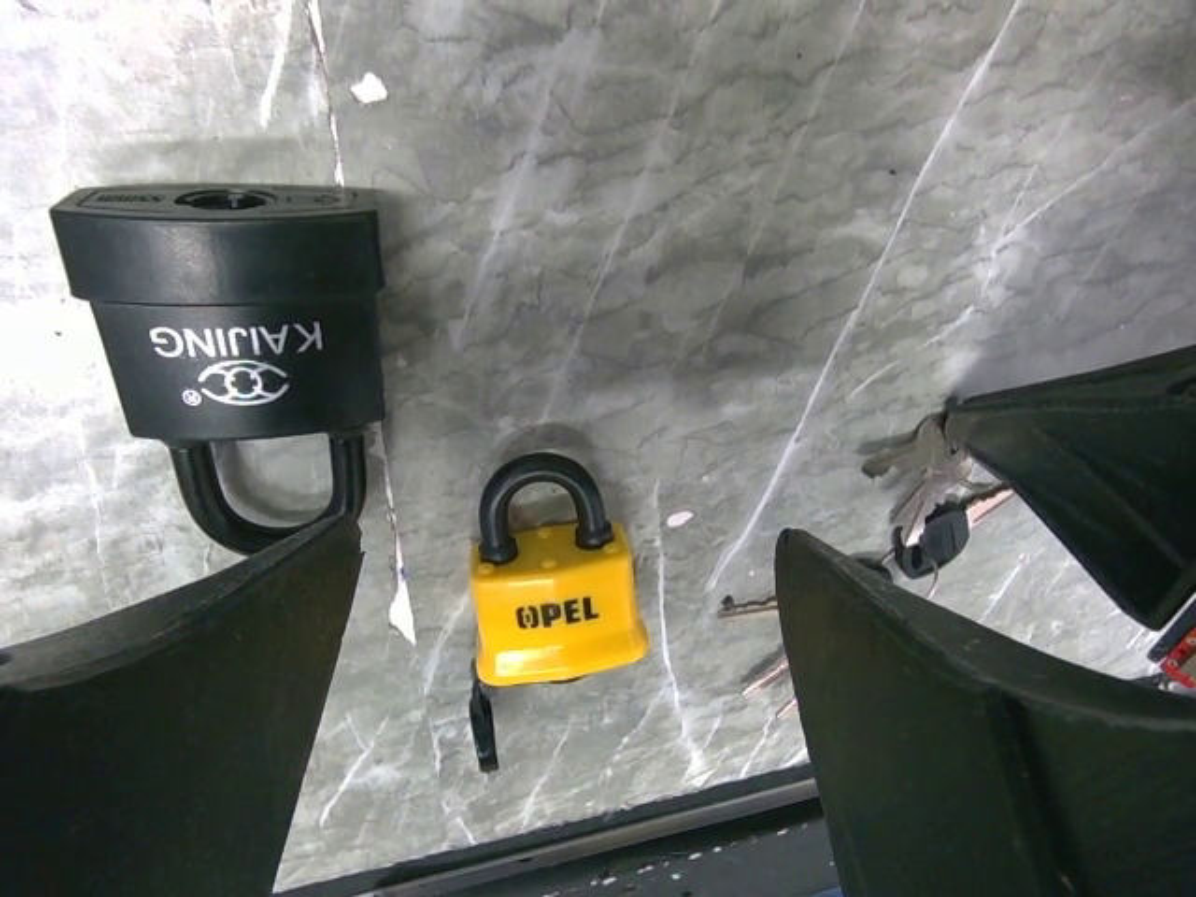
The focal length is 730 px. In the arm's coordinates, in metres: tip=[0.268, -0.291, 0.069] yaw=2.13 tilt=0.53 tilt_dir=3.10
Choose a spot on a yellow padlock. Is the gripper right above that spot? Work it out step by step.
Yellow padlock: at (555, 598)
Going straight down, the gripper lands at: (510, 430)
Offset right in the picture ~ 0.005 m
Offset up in the picture ~ -0.039 m
Picture right, in the arm's axes = (cos(yaw), sin(yaw)) = (cos(2.13), sin(2.13)) = (-0.531, 0.848)
Picture up, in the arm's axes = (-sin(yaw), cos(yaw)) = (-0.848, -0.531)
Move = offset right * picture right + offset up * picture up = 0.005 * (-0.531, 0.848) + (-0.039) * (-0.848, -0.531) = (0.030, 0.025) m
New position = tip + move = (0.268, -0.291) + (0.030, 0.025) = (0.298, -0.266) m
Length of the move = sqrt(0.030**2 + 0.025**2) = 0.039 m
Lined up (within 0.02 m)? 0.039 >= 0.02, so no
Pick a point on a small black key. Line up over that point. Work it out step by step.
Small black key: at (483, 720)
Going straight down, the gripper lands at: (510, 430)
Offset right in the picture ~ -0.016 m
Offset up in the picture ~ -0.086 m
Picture right, in the arm's axes = (cos(yaw), sin(yaw)) = (cos(2.13), sin(2.13)) = (-0.531, 0.848)
Picture up, in the arm's axes = (-sin(yaw), cos(yaw)) = (-0.848, -0.531)
Move = offset right * picture right + offset up * picture up = -0.016 * (-0.531, 0.848) + (-0.086) * (-0.848, -0.531) = (0.081, 0.032) m
New position = tip + move = (0.268, -0.291) + (0.081, 0.032) = (0.349, -0.259) m
Length of the move = sqrt(0.081**2 + 0.032**2) = 0.087 m
Lined up already (within 0.02 m)? 0.087 >= 0.02, so no
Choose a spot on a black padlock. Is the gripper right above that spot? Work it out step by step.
Black padlock: at (225, 337)
Going straight down, the gripper lands at: (510, 430)
Offset right in the picture ~ -0.061 m
Offset up in the picture ~ 0.039 m
Picture right, in the arm's axes = (cos(yaw), sin(yaw)) = (cos(2.13), sin(2.13)) = (-0.531, 0.848)
Picture up, in the arm's axes = (-sin(yaw), cos(yaw)) = (-0.848, -0.531)
Move = offset right * picture right + offset up * picture up = -0.061 * (-0.531, 0.848) + 0.039 * (-0.848, -0.531) = (-0.001, -0.072) m
New position = tip + move = (0.268, -0.291) + (-0.001, -0.072) = (0.267, -0.363) m
Length of the move = sqrt((-0.001)**2 + (-0.072)**2) = 0.072 m
Lined up (within 0.02 m)? 0.072 >= 0.02, so no
